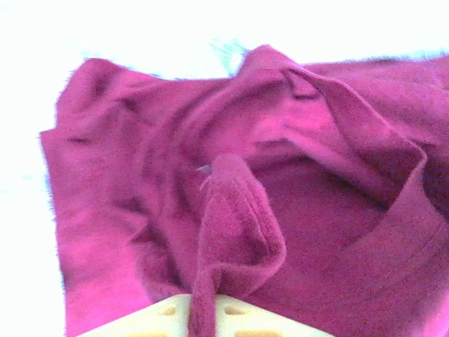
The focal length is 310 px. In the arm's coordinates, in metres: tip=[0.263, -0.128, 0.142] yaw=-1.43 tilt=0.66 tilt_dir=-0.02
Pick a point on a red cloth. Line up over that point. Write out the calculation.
Red cloth: pixel (312, 219)
Where the gripper would land: (200, 308)
Gap right in the picture: about 0.086 m
Gap up in the picture: about 0.038 m
Picture right, in the arm's axes = (cos(yaw), sin(yaw)) = (cos(-1.43), sin(-1.43)) = (0.140, -0.990)
Picture up, in the arm's axes = (-sin(yaw), cos(yaw)) = (0.990, 0.140)
Move = gap right * picture right + gap up * picture up = 0.086 * (0.140, -0.990) + 0.038 * (0.990, 0.140) = (0.050, -0.080) m
New position = tip + move = (0.263, -0.128) + (0.050, -0.080) = (0.313, -0.208) m
Distance to move = sqrt(0.050^2 + (-0.080)^2) = 0.094 m
Lined up already (within 0.02 m)? 0.094 >= 0.02, so no
